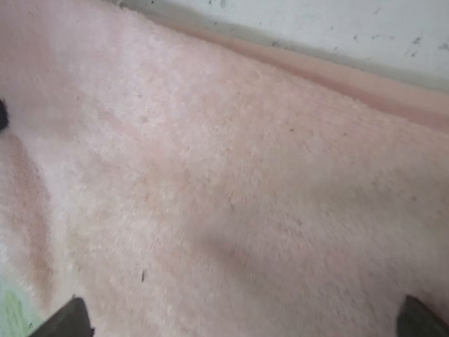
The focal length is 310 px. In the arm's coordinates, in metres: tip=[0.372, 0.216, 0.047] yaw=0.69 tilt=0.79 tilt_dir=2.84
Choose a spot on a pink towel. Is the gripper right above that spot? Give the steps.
Pink towel: pixel (243, 207)
Spot straight below the gripper: (271, 292)
Offset right in the image ≈ -0.011 m
Offset up in the image ≈ 0.028 m
Image right, in the arm's axes = (cos(yaw), sin(yaw)) = (cos(0.69), sin(0.69)) = (0.771, 0.637)
Image up, in the arm's axes = (-sin(yaw), cos(yaw)) = (-0.637, 0.771)
Move = offset right × image right + offset up × image up = -0.011 × (0.771, 0.637) + 0.028 × (-0.637, 0.771) = (-0.026, 0.015) m
Goal = tip + move = (0.372, 0.216) + (-0.026, 0.015) = (0.346, 0.231) m
Length of the move = √((-0.026)² + 0.015²) = 0.030 m
Lined up (within 0.02 m)? 0.030 ≥ 0.02, so no
